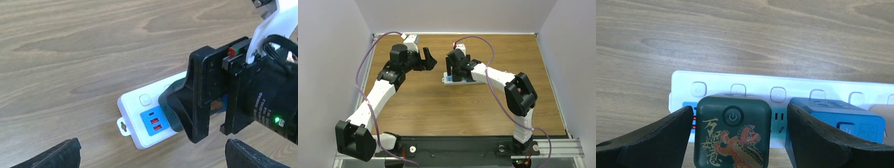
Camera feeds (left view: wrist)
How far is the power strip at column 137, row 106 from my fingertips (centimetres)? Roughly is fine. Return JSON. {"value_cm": 22}
